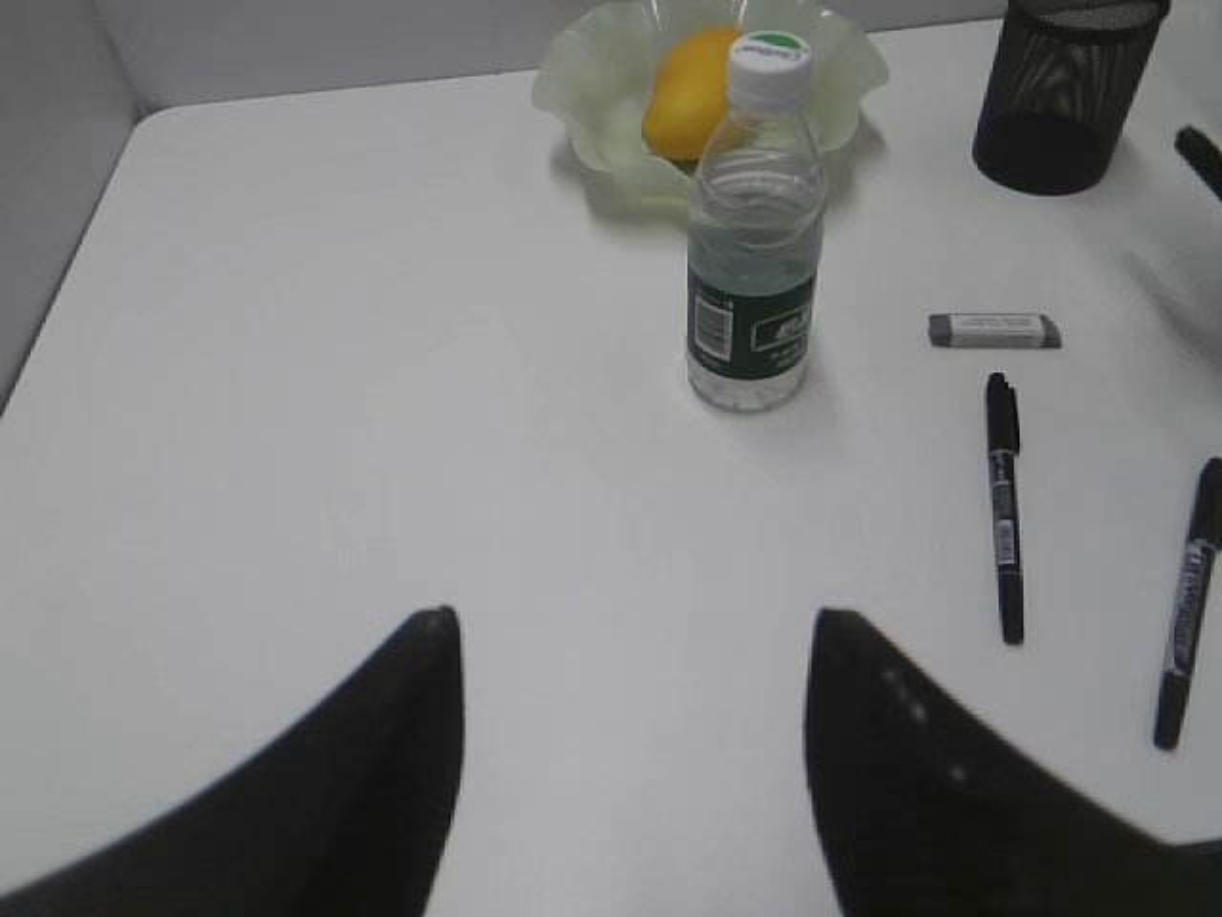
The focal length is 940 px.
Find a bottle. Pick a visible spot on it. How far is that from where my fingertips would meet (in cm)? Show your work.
Where the fingertips would meet: at (632, 703), depth ≈ 12.0 cm
Bottle: at (760, 186), depth ≈ 36.7 cm
Ahead = object depth − fingertip depth = 36.7 − 12.0 = 24.7 cm
Right of the fingertips ≈ 5.6 cm
Down from the fingertips ≈ -12.9 cm
Total distance = √(ahead² + right² + down²) = √(24.7² + 5.6² + (-12.9)²) = 28.4 cm
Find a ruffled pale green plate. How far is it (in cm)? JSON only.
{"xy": [596, 75], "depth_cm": 61.4}
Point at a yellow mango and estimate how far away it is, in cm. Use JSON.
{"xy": [684, 109], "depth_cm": 55.6}
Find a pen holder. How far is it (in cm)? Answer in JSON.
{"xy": [1072, 58], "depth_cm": 49.0}
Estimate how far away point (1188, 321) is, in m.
0.475
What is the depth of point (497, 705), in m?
0.366
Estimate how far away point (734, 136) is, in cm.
36.4
